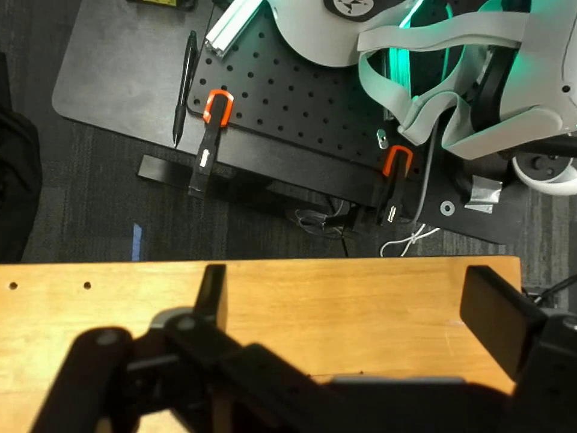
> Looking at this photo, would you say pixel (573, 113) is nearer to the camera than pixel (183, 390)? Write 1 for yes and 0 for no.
0
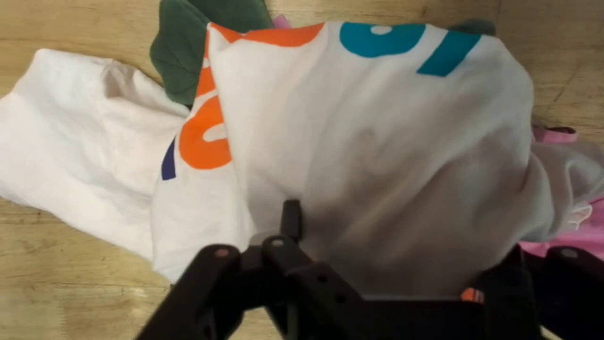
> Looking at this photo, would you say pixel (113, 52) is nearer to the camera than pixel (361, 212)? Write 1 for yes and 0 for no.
0
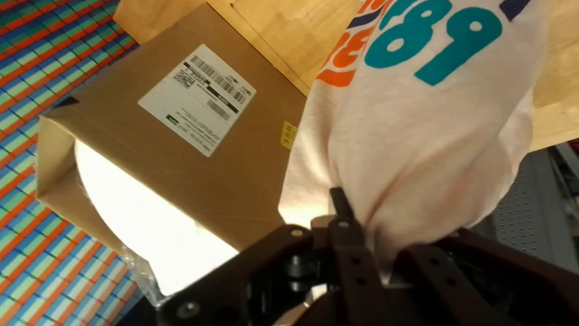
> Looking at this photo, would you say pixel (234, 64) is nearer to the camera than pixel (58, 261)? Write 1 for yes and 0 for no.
1
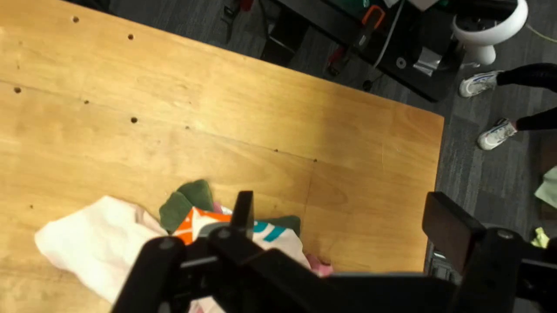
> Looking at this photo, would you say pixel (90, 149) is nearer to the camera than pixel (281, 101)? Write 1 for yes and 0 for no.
1
